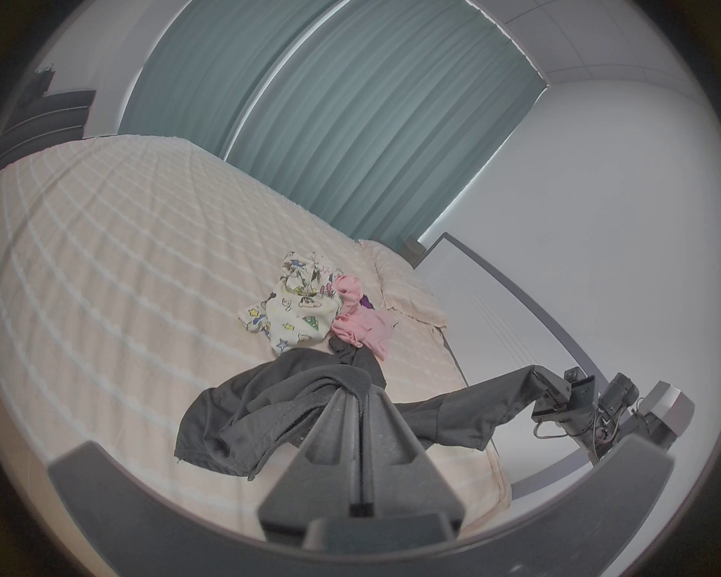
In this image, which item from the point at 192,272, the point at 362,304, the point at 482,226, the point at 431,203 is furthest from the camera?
the point at 431,203

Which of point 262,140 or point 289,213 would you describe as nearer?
point 289,213

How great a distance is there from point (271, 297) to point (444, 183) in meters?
1.673

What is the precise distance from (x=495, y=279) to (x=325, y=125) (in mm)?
1526

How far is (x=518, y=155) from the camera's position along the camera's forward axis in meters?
1.028

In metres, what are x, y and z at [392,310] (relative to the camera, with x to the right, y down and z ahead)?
(0.142, 0.097, 0.837)

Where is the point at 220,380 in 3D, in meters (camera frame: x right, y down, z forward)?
(-0.219, 0.146, 0.248)

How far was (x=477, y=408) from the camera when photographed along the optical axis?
0.652ft

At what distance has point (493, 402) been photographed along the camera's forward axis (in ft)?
0.639

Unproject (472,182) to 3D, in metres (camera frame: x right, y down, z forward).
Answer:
(0.963, -0.913, 1.406)

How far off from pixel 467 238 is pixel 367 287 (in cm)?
83.9

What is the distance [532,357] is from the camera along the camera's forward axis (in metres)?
0.538

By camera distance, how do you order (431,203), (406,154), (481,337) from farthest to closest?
(431,203), (406,154), (481,337)

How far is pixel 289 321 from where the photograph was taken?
0.380m

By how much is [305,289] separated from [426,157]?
1525mm

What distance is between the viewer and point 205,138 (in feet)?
3.523

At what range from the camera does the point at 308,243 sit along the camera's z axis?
0.831m

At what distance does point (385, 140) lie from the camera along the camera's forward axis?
126.4 centimetres

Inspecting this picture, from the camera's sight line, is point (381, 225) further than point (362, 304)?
Yes

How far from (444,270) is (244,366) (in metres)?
1.187

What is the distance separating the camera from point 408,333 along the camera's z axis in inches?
30.81

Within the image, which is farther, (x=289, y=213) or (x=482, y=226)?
(x=482, y=226)

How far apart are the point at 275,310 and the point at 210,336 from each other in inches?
5.52
